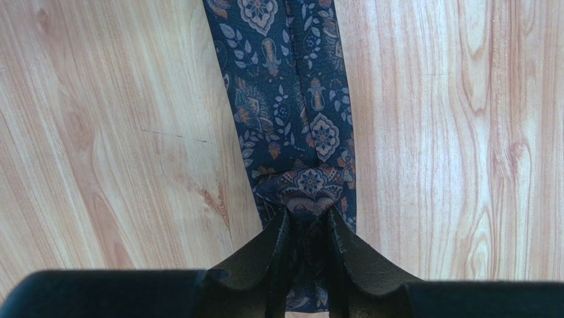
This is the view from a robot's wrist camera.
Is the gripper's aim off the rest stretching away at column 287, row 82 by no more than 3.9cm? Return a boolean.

false

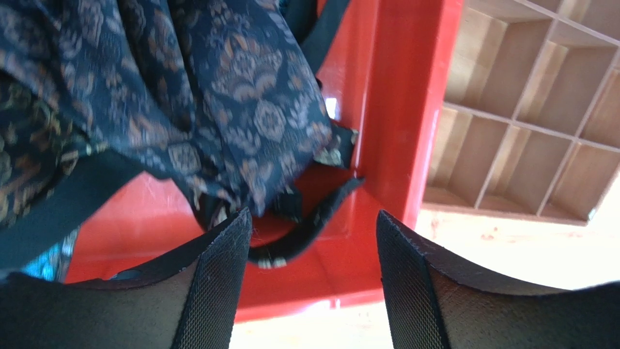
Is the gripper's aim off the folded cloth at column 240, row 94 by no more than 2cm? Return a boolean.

false

